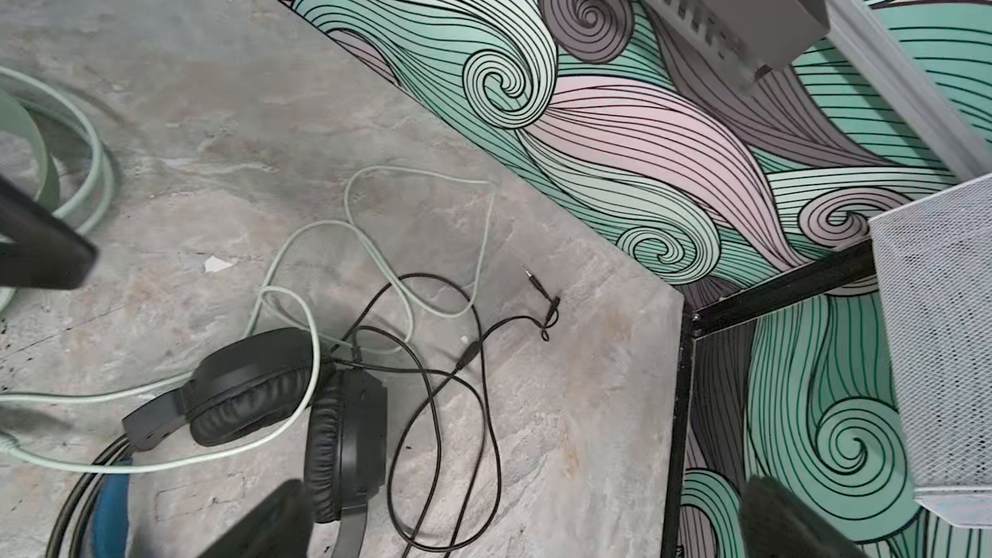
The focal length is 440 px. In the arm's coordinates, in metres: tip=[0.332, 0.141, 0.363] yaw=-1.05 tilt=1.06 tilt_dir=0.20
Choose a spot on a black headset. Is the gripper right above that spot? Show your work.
Black headset: pixel (242, 392)
Where the gripper would land: (306, 512)
Offset right in the picture ≈ -0.066 m
Offset up in the picture ≈ 0.066 m
Picture right, in the arm's axes = (cos(yaw), sin(yaw)) = (cos(-1.05), sin(-1.05)) = (0.498, -0.867)
Picture up, in the arm's axes = (-sin(yaw), cos(yaw)) = (0.867, 0.498)
Move = offset right × picture right + offset up × picture up = -0.066 × (0.498, -0.867) + 0.066 × (0.867, 0.498) = (0.024, 0.090) m
New position = tip + move = (0.332, 0.141) + (0.024, 0.090) = (0.356, 0.231) m
Length of the move = √(0.024² + 0.090²) = 0.093 m
Lined up (within 0.02 m)? 0.093 ≥ 0.02, so no
